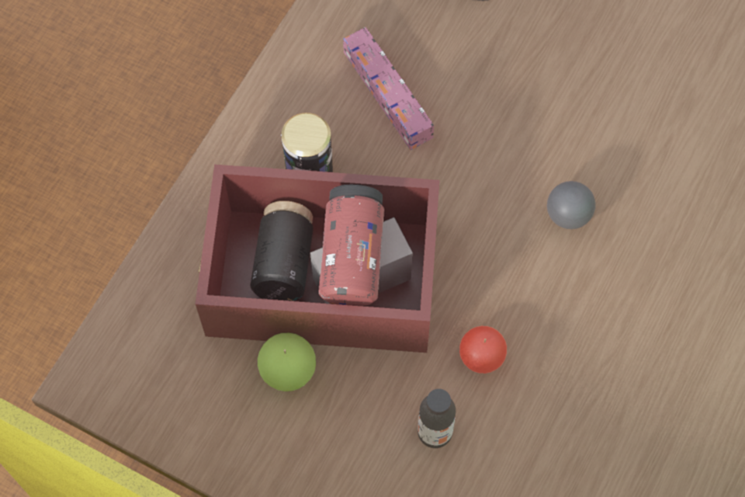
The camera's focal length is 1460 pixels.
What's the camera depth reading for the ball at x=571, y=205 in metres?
1.97
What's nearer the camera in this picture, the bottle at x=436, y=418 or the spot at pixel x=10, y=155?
bottle at x=436, y=418
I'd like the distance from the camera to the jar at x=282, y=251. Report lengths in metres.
1.93
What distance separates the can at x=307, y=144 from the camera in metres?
1.95
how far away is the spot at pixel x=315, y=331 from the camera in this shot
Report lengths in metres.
1.91
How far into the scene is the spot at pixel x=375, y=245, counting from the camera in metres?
1.86
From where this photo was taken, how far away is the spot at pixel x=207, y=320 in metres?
1.91
